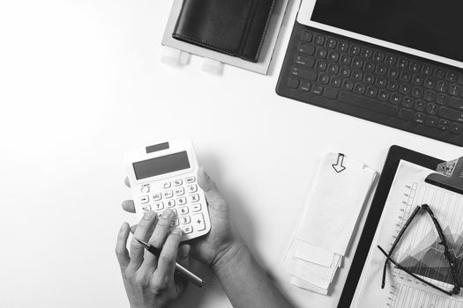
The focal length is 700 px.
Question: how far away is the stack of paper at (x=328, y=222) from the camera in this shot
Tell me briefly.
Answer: 102.1 centimeters or so.

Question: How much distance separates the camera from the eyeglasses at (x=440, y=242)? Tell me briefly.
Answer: Somewhere near 100.7 centimeters.

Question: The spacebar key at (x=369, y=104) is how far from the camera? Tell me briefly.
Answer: Approximately 102.9 centimeters.

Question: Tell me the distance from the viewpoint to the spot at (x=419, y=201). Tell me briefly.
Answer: Somewhere near 102.2 centimeters.

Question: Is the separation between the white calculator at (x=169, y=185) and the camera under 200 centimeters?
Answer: yes

